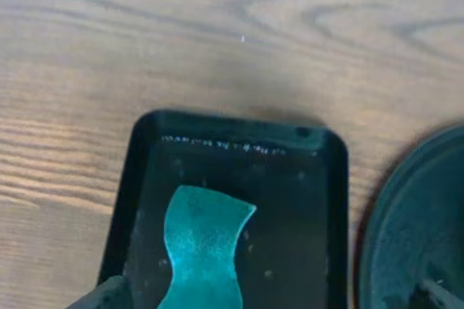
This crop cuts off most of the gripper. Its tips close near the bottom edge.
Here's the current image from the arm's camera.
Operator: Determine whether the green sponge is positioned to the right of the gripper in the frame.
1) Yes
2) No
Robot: 2
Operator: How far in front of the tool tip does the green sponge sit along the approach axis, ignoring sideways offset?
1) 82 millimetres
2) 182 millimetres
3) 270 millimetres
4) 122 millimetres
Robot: 2
